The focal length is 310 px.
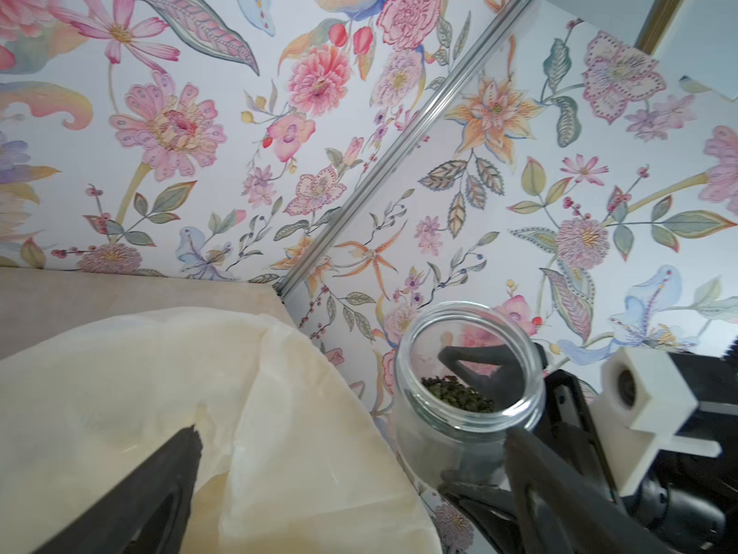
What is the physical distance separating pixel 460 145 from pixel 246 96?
20.17 inches

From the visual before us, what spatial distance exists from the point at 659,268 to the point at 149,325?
79.2cm

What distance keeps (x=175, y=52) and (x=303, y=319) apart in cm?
67.6

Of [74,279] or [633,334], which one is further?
[633,334]

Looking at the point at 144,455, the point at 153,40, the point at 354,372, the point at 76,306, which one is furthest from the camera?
the point at 354,372

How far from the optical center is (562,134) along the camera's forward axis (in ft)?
2.230

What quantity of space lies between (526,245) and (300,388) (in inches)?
23.72

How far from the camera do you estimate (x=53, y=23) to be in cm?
29.4

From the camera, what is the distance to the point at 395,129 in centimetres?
77.1

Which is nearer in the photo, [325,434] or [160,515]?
[160,515]

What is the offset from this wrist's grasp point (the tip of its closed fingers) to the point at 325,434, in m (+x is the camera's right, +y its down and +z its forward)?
(-0.034, 0.080, 0.176)

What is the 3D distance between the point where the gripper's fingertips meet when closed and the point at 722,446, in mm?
183

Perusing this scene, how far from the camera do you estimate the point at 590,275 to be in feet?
2.122

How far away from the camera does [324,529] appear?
26.3cm

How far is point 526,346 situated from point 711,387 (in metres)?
0.078

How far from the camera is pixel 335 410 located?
27.7cm

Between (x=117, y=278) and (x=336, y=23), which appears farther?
(x=117, y=278)

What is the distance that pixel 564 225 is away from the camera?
0.669m

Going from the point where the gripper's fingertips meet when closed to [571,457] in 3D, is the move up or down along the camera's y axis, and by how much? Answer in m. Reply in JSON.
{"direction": "down", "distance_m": 0.056}

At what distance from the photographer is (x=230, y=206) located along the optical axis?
602mm

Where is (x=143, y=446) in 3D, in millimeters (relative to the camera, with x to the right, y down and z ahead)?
(-183, 128, 244)

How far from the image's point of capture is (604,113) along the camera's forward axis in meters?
0.650

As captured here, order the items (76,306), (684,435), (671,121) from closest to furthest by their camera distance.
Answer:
(684,435) → (76,306) → (671,121)

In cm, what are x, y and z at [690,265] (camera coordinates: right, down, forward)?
(57.4, -2.0, 58.6)

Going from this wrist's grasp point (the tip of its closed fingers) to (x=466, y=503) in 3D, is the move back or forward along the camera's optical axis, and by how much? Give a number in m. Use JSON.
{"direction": "forward", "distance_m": 0.084}

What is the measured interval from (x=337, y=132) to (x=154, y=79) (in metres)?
0.347

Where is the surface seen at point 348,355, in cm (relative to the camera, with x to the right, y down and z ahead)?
(-6.0, 20.2, 86.1)
